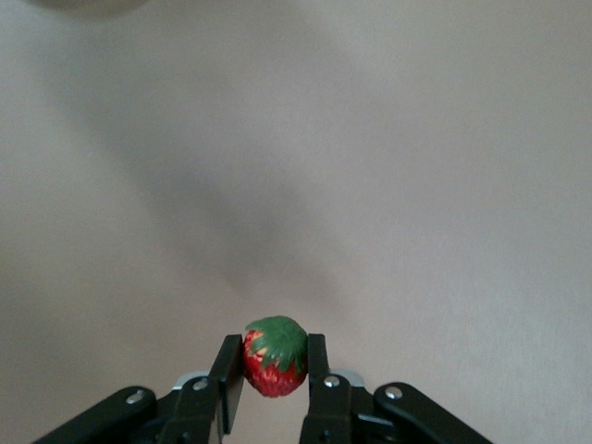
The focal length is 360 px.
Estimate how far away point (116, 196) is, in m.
0.28
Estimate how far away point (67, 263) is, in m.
0.28
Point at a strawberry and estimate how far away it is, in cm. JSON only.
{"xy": [276, 368], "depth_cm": 14.0}
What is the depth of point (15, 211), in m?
0.30
